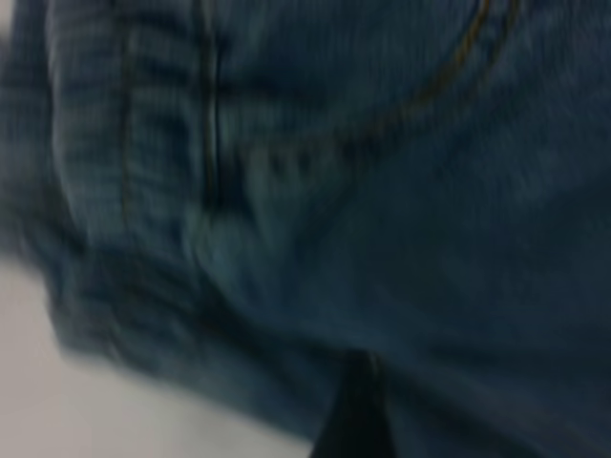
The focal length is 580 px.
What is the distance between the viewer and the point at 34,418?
1.095 feet

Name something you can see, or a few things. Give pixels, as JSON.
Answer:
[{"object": "denim", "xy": [381, 220]}]

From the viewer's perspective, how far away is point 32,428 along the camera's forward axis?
338 millimetres

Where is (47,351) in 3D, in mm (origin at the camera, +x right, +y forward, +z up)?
(-133, 309, -62)

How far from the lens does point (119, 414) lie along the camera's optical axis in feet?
1.00

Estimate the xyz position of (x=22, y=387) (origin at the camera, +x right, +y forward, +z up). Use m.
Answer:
(-0.155, 0.328, -0.086)

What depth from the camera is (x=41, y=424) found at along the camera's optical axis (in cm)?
33.3

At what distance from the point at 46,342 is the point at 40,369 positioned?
0.02 metres

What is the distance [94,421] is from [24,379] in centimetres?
4.8

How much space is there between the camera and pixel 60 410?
32.3 centimetres

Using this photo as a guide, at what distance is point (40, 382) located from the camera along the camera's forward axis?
320 mm

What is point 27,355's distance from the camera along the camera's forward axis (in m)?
0.32

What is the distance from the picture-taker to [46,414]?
0.33 m
